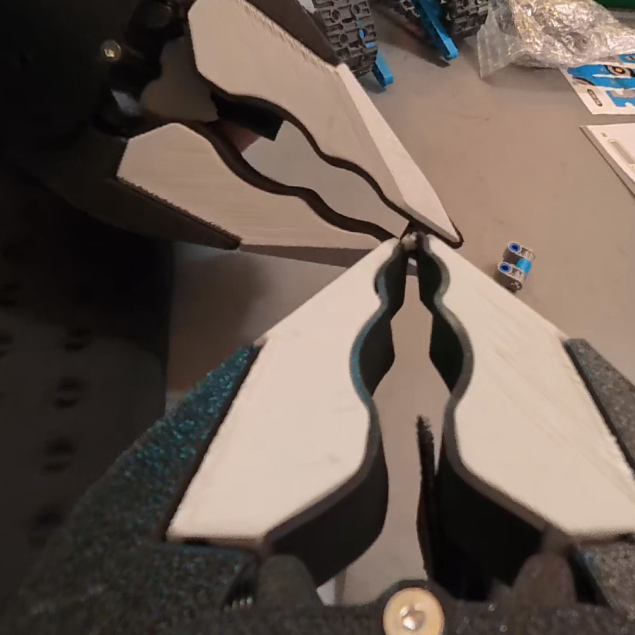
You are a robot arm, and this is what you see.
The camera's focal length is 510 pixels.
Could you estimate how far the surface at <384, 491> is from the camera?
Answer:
Around 81 millimeters
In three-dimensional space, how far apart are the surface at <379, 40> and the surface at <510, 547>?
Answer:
Around 389 millimeters
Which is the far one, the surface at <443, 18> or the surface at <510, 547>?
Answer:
The surface at <443, 18>
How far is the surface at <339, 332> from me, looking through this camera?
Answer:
Around 99 millimeters
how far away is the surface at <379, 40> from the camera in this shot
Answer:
Around 371 millimeters
